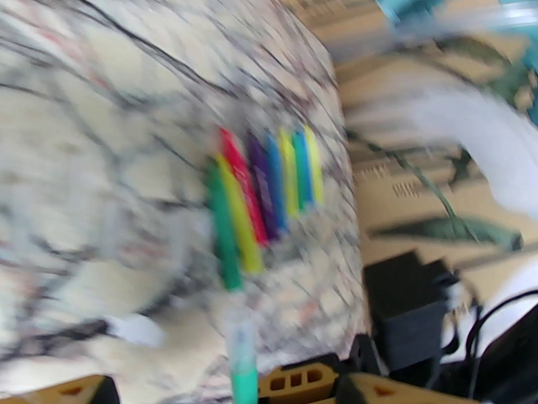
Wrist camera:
Q: would 20 centimetres of forward travel leave the gripper short of the yellow pen at (248, 246)
A: yes
Q: Which way should the end effector shift to line up with the yellow pen at (248, 246), left or right?
A: right
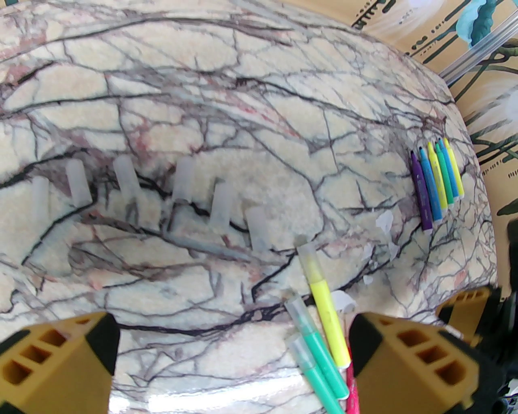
Q: would 10 centimetres of forward travel leave the gripper short of the pale translucent pen cap at (296, 307)
A: no
Q: Which way should the end effector shift to line up with the yellow pen at (310, 263), left or right?
A: right
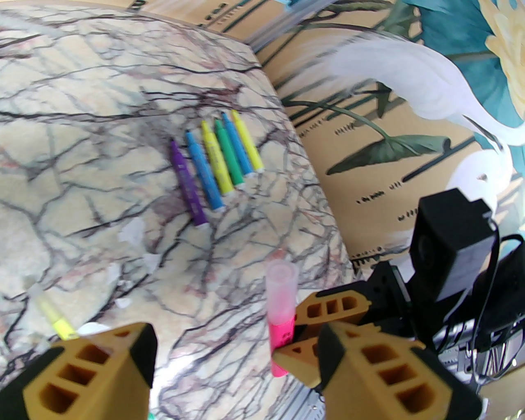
Q: would 22 centimetres of forward travel leave the gripper short of the yellow pen at (245, 136)
A: yes
Q: Which way should the end effector shift to line up with the yellow pen at (245, 136), left or right?
A: right
